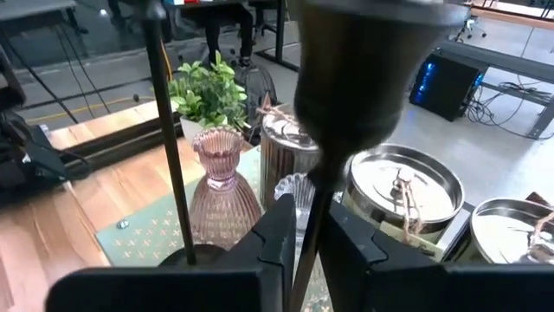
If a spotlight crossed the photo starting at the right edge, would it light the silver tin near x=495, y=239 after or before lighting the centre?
Before.
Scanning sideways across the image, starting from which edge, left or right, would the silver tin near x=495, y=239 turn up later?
Left.
